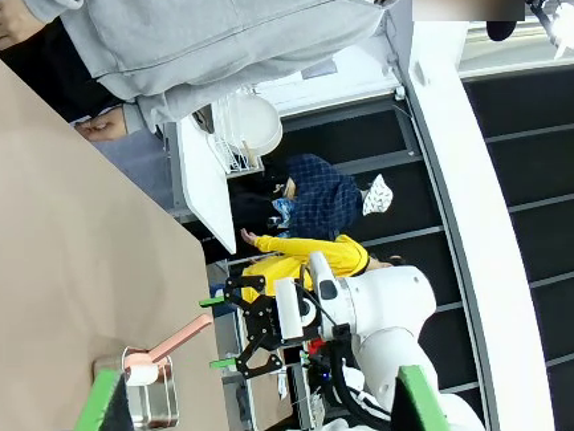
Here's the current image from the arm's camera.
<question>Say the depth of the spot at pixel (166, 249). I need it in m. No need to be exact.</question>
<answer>Roughly 1.02m.</answer>
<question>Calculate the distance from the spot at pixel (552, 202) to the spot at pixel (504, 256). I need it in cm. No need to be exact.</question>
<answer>Around 86cm.</answer>
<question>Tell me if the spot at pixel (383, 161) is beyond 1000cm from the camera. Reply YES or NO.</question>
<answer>NO</answer>
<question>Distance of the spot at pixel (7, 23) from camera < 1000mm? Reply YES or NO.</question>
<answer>YES</answer>
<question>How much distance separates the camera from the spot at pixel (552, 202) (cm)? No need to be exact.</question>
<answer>Around 460cm.</answer>
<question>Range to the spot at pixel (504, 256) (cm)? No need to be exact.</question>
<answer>I'd say 448cm.</answer>
